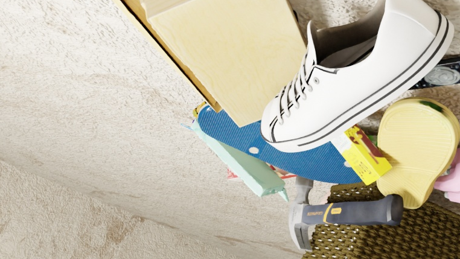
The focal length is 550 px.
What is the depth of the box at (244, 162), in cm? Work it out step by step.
Opposite edges: (196, 119), (271, 194)
Physical size parallel to the image plane ≈ 18.6 cm
Size in pixels = √((271 - 196)² + (194 - 119)²) = 106 px
Depth = focal length · physical size / size in pixels = 550 · 18.6 / 106 = 96.5 cm
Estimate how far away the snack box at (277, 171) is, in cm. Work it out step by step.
Opposite edges: (227, 174), (295, 174)
Physical size parallel to the image plane ≈ 14.0 cm
Size in pixels = 295 - 227 = 68 px
Depth = focal length · physical size / size in pixels = 550 · 14.0 / 68 = 113.2 cm
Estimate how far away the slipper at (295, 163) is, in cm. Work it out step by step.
Opposite edges: (200, 126), (355, 172)
Physical size parallel to the image plane ≈ 24.9 cm
Size in pixels = √((355 - 200)² + (172 - 126)²) = 162 px
Depth = focal length · physical size / size in pixels = 550 · 24.9 / 162 = 84.5 cm
